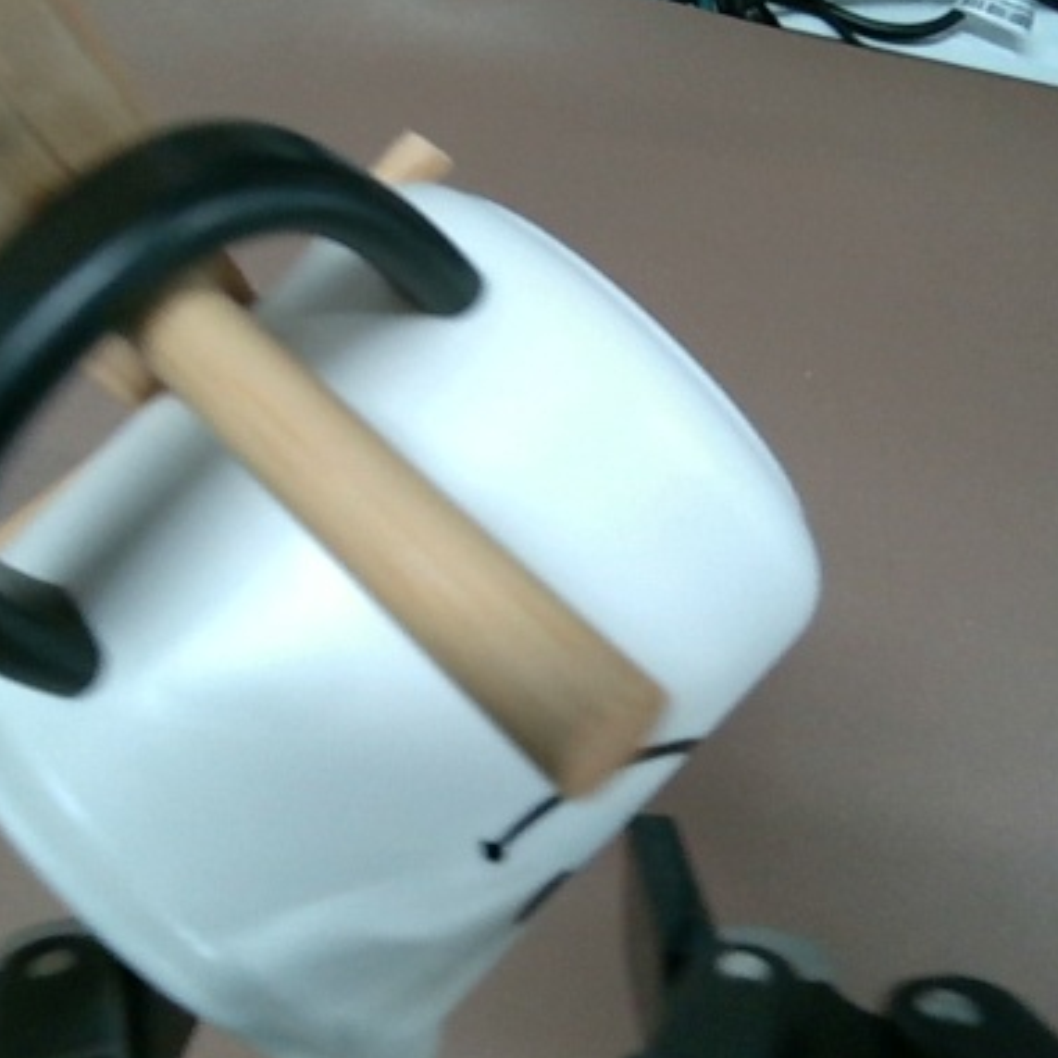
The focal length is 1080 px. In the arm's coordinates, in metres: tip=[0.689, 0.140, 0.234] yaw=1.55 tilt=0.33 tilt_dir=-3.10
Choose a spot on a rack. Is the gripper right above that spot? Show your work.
Rack: at (384, 531)
Spot straight below the gripper: (421, 899)
Error right in the picture ≈ 0.005 m (measured in the arm's xy plane; from this camera angle, the point appears left of the landing spot)
Error up in the picture ≈ 0.038 m
Picture right, in the arm's axes = (cos(yaw), sin(yaw)) = (cos(1.55), sin(1.55)) = (0.021, 1.000)
Picture up, in the arm's axes = (-sin(yaw), cos(yaw)) = (-1.000, 0.021)
Move = error right × picture right + error up × picture up = 0.005 × (0.021, 1.000) + 0.038 × (-1.000, 0.021) = (-0.038, 0.006) m
Target = tip + move = (0.689, 0.140) + (-0.038, 0.006) = (0.651, 0.146) m
Distance to move = √((-0.038)² + 0.006²) = 0.038 m
Lined up (within 0.02 m)? 0.038 ≥ 0.02, so no
